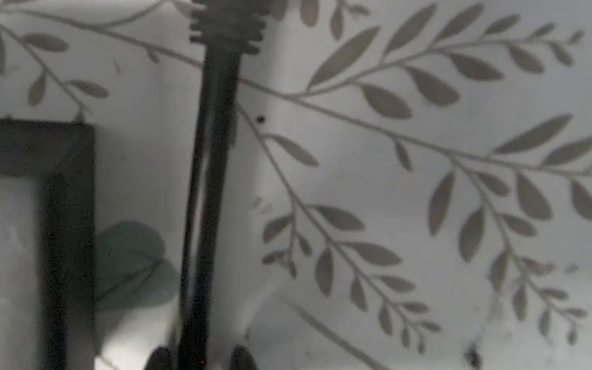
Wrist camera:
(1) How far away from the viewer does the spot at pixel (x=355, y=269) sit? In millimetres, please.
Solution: About 102 millimeters
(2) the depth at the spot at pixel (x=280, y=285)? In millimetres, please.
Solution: About 100 millimeters
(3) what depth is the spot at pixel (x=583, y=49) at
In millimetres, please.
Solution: About 95 millimeters
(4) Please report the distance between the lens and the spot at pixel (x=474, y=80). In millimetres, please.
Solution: About 93 millimeters
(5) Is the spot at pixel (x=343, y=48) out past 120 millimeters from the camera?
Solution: Nope
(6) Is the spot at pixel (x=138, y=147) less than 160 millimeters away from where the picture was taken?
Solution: Yep
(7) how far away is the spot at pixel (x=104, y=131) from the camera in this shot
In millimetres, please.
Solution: About 81 millimeters
